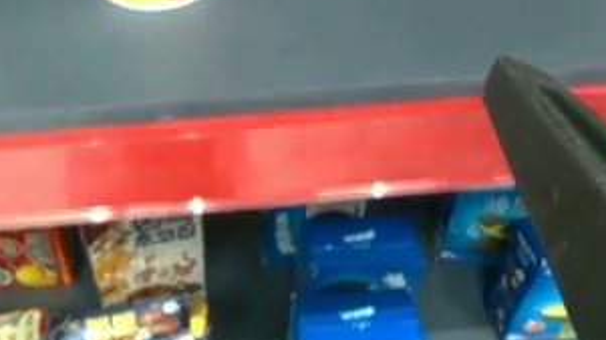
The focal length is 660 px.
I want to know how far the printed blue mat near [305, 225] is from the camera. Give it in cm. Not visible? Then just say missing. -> missing
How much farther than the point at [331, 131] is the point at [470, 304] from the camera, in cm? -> 37.7cm
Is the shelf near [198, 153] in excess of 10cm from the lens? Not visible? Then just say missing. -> Yep
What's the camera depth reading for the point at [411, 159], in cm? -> 29.8cm
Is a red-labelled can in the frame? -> Nope
